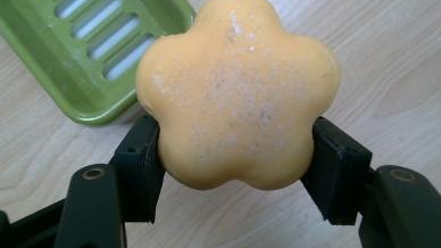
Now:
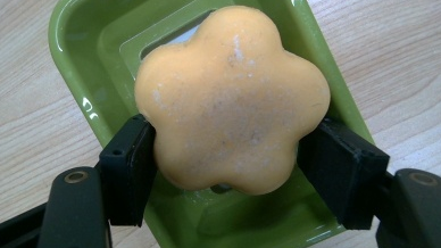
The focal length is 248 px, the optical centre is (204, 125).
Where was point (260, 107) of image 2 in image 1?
moved
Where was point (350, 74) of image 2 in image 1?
out of view
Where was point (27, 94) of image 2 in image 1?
out of view
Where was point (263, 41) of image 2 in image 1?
moved
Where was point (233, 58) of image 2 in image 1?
moved
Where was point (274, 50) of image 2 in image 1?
moved
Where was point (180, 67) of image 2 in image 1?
moved
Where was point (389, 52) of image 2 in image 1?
out of view
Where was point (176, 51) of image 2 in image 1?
moved
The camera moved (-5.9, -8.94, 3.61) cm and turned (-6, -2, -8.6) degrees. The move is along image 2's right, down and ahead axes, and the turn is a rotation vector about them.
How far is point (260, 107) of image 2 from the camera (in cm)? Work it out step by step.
Same point in image 1: it moved, so can't triangulate
Estimated depth ≈ 7.1 cm
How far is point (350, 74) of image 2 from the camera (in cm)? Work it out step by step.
Same point in image 1: out of view, so can't triangulate
Estimated depth ≈ 12.0 cm
